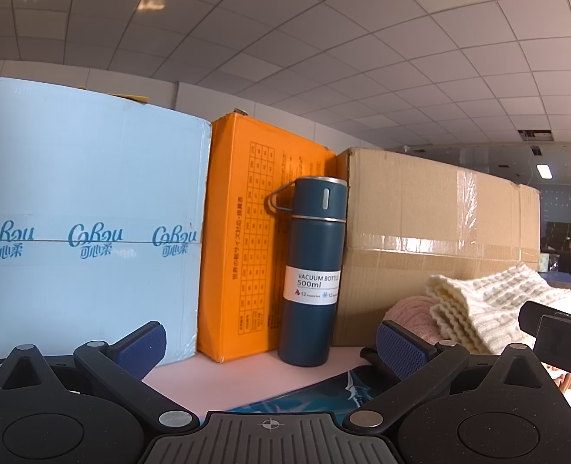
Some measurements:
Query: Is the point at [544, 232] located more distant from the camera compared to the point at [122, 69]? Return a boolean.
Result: true
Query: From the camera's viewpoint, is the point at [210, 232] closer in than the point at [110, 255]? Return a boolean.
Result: false
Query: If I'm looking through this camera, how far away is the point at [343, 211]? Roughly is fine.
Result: 36 cm
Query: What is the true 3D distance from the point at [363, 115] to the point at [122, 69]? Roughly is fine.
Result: 326 cm
